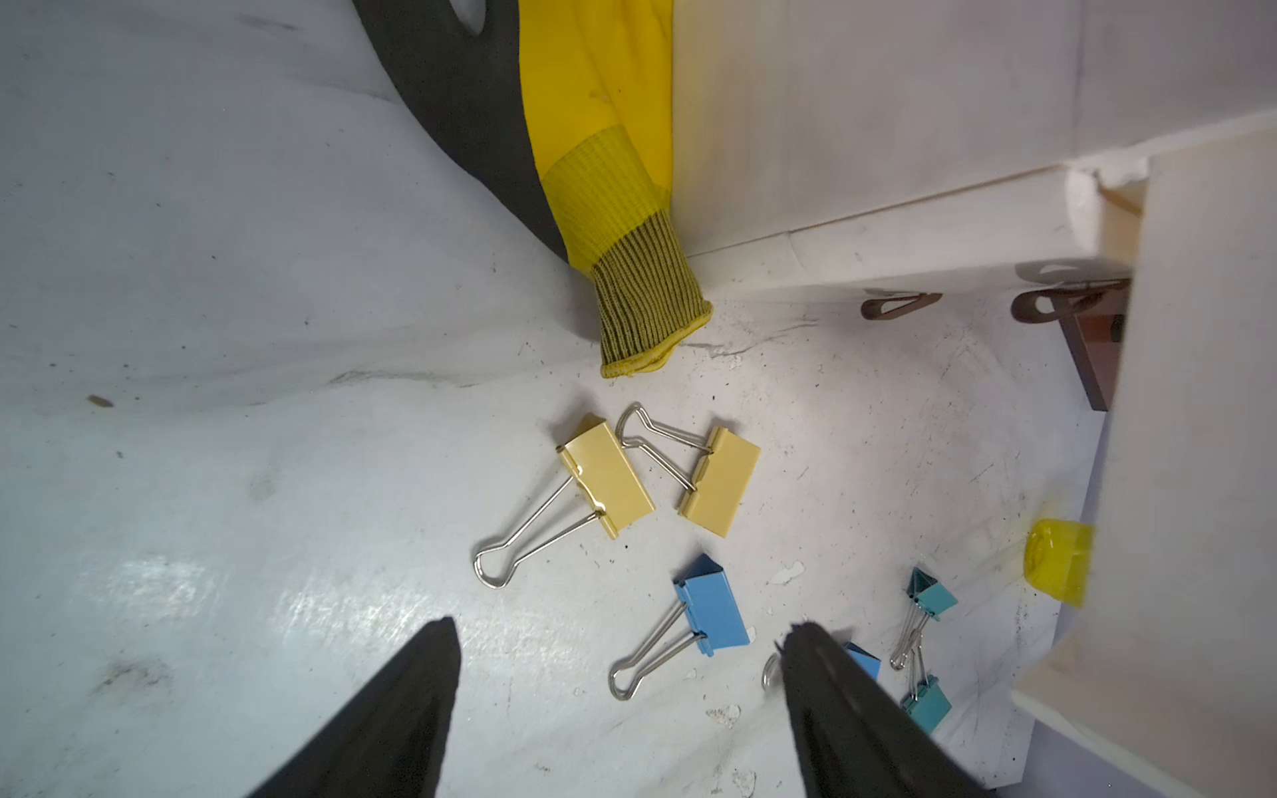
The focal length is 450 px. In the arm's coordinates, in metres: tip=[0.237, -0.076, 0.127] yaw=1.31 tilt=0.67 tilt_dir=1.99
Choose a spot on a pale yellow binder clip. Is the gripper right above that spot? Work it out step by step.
Pale yellow binder clip: pixel (600, 469)
Spot straight below the gripper: (487, 501)
Gap right in the picture ≈ 0.046 m
Gap up in the picture ≈ 0.010 m
Picture right, in the arm's axes = (cos(yaw), sin(yaw)) = (cos(1.31), sin(1.31)) = (0.258, 0.966)
Picture up, in the arm's axes = (-sin(yaw), cos(yaw)) = (-0.966, 0.258)
Move = gap right × picture right + gap up × picture up = 0.046 × (0.258, 0.966) + 0.010 × (-0.966, 0.258) = (0.002, 0.047) m
Target = tip + move = (0.237, -0.076) + (0.002, 0.047) = (0.239, -0.029) m
Distance to move = √(0.002² + 0.047²) = 0.047 m
Lined up (within 0.02 m)? 0.047 ≥ 0.02, so no
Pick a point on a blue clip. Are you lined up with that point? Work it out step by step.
Blue clip: pixel (707, 602)
Spot straight below the gripper: (487, 501)
Gap right in the picture ≈ 0.116 m
Gap up in the picture ≈ -0.070 m
Picture right, in the arm's axes = (cos(yaw), sin(yaw)) = (cos(1.31), sin(1.31)) = (0.258, 0.966)
Picture up, in the arm's axes = (-sin(yaw), cos(yaw)) = (-0.966, 0.258)
Move = gap right × picture right + gap up × picture up = 0.116 × (0.258, 0.966) + (-0.070) × (-0.966, 0.258) = (0.098, 0.094) m
Target = tip + move = (0.237, -0.076) + (0.098, 0.094) = (0.335, 0.018) m
Distance to move = √(0.098² + 0.094²) = 0.136 m
Lined up (within 0.02 m)? 0.136 ≥ 0.02, so no
